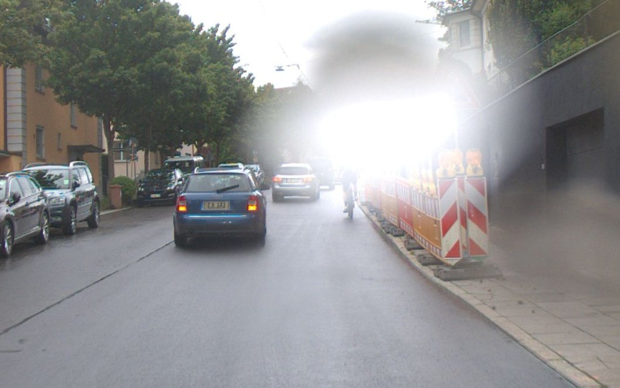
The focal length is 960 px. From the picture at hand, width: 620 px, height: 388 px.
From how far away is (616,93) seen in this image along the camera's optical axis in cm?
1349

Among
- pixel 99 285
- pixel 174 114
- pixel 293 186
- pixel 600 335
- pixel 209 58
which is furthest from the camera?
pixel 209 58

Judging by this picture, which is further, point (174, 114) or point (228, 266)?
point (174, 114)

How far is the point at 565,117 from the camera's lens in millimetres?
15628

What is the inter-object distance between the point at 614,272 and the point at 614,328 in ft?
13.8

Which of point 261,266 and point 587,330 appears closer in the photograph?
point 587,330

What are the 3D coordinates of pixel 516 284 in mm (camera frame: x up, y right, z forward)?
(-1040, 2512, 11730)

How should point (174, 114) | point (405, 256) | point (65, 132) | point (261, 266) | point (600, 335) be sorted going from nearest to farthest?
point (600, 335), point (261, 266), point (405, 256), point (65, 132), point (174, 114)

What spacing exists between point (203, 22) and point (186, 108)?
330 inches

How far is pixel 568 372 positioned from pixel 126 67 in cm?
3334

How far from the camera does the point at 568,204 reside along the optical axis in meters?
16.5

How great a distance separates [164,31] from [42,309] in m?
29.5

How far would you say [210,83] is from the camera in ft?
158

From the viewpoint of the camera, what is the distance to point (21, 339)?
26.8 feet

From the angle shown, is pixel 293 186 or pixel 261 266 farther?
pixel 293 186

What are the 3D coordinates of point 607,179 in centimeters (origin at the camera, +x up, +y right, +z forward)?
(21, 448, 1453)

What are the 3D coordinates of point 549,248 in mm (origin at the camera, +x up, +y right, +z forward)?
(-858, 3989, 16060)

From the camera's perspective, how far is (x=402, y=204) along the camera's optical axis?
63.4 feet

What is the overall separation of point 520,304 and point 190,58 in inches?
1459

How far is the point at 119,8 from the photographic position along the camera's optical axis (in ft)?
123

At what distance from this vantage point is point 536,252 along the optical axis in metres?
15.7

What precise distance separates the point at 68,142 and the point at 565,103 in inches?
1309

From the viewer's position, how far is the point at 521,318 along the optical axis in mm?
9345
